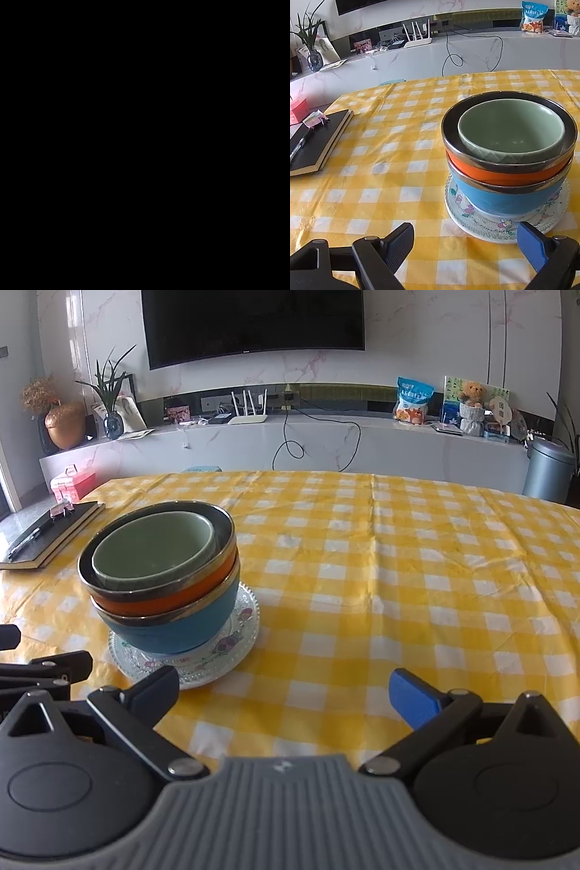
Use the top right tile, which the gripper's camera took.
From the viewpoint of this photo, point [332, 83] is 70 in away.
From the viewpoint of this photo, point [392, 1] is 63 in away.
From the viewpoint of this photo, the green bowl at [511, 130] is 9 in away.
